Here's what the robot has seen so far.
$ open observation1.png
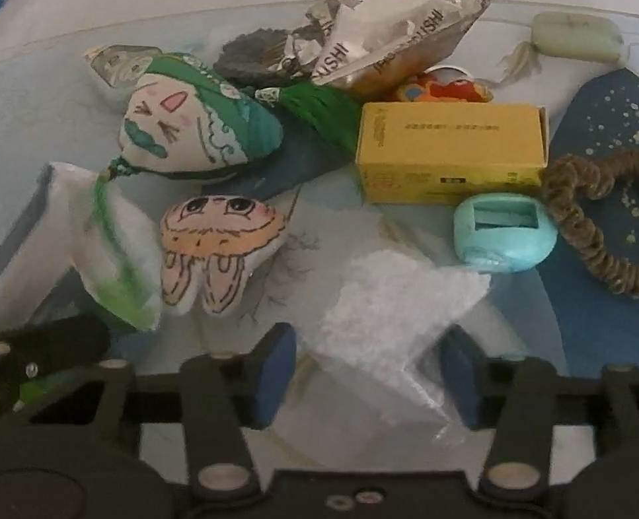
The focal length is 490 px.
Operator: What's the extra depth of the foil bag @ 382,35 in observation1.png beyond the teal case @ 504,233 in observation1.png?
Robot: About 2.9 cm further away.
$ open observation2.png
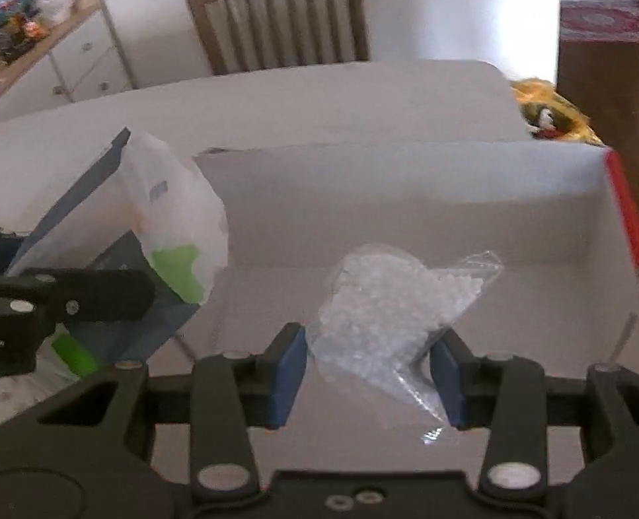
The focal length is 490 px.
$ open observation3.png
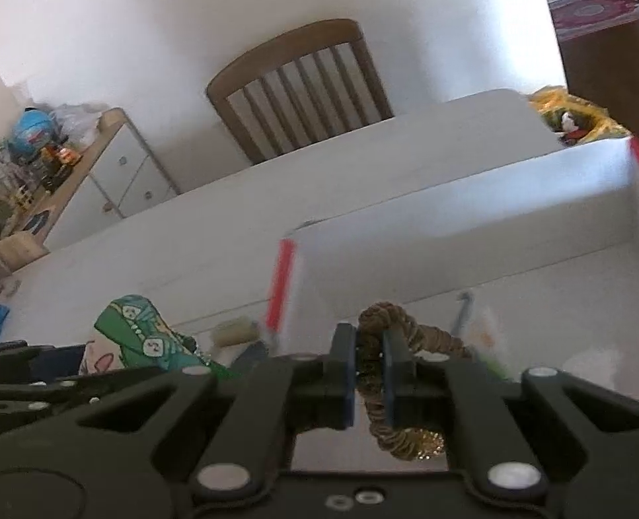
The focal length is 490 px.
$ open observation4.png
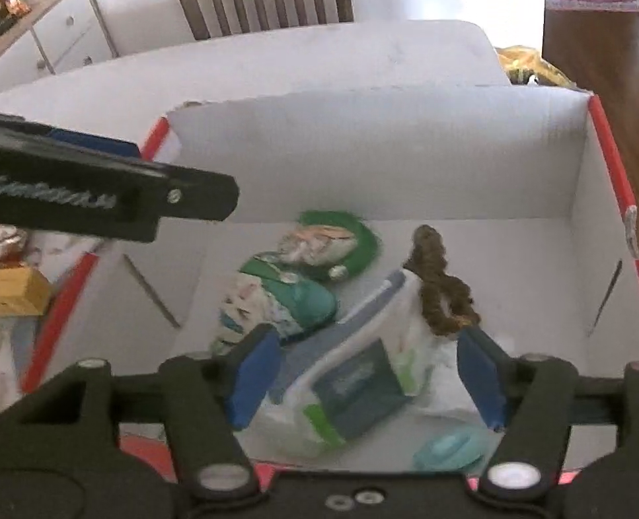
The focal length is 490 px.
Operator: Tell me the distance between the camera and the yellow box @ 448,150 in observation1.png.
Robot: Somewhere near 17.3 cm.
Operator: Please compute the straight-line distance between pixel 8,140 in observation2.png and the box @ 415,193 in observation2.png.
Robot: Around 75.2 cm.
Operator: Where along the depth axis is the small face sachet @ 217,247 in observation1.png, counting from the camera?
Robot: 17.9 cm.
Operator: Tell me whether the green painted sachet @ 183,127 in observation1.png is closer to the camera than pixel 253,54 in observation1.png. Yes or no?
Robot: yes
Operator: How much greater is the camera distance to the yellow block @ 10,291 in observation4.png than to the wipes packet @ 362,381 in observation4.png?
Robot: By about 11.2 cm.
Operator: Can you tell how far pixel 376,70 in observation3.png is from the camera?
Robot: Looks like 120.9 cm.
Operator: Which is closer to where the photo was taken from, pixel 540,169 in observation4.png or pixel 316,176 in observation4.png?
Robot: Pixel 540,169 in observation4.png, it seems.
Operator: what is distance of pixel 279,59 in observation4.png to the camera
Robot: Pixel 279,59 in observation4.png sits about 55.2 cm away.
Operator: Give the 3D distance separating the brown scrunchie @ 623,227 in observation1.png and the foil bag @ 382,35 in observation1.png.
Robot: Straight line: 13.1 cm.
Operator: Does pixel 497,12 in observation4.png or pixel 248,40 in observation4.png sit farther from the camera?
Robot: I think pixel 497,12 in observation4.png.
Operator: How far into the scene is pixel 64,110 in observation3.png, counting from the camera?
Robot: 137.3 cm from the camera.
